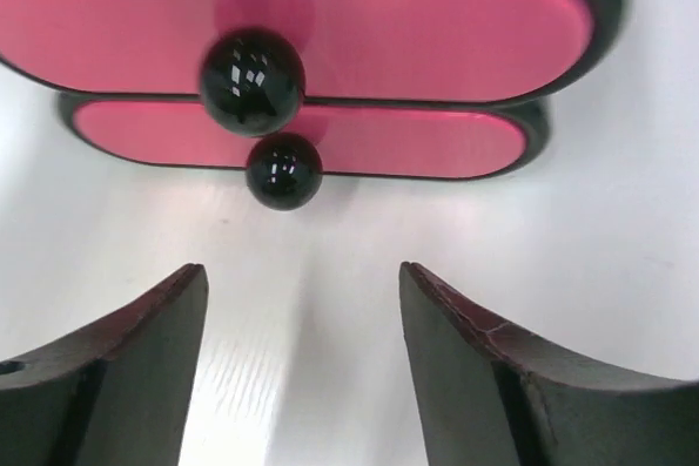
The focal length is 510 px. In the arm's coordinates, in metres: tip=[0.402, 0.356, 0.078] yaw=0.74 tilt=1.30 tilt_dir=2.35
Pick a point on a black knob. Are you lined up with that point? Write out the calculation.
Black knob: pixel (250, 69)
Where the gripper would land if it went straight down: (320, 319)
Error right in the picture ≈ -0.008 m
Error up in the picture ≈ 0.044 m
Picture right, in the arm's axes = (cos(yaw), sin(yaw)) = (cos(0.74), sin(0.74)) = (0.738, 0.674)
Picture up, in the arm's axes = (-sin(yaw), cos(yaw)) = (-0.674, 0.738)
Move = error right × picture right + error up × picture up = -0.008 × (0.738, 0.674) + 0.044 × (-0.674, 0.738) = (-0.036, 0.027) m
Goal = tip + move = (0.402, 0.356) + (-0.036, 0.027) = (0.366, 0.383) m
Distance to move = √((-0.036)² + 0.027²) = 0.045 m
Lined up (within 0.02 m)? 0.045 ≥ 0.02, so no
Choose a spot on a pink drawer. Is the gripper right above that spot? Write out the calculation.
Pink drawer: pixel (482, 38)
Where the gripper would land if it went straight down: (320, 319)
Error right in the picture ≈ 0.052 m
Error up in the picture ≈ 0.051 m
Picture right, in the arm's axes = (cos(yaw), sin(yaw)) = (cos(0.74), sin(0.74)) = (0.738, 0.674)
Picture up, in the arm's axes = (-sin(yaw), cos(yaw)) = (-0.674, 0.738)
Move = error right × picture right + error up × picture up = 0.052 × (0.738, 0.674) + 0.051 × (-0.674, 0.738) = (0.004, 0.073) m
Goal = tip + move = (0.402, 0.356) + (0.004, 0.073) = (0.406, 0.429) m
Distance to move = √(0.004² + 0.073²) = 0.073 m
Lined up (within 0.02 m)? 0.073 ≥ 0.02, so no
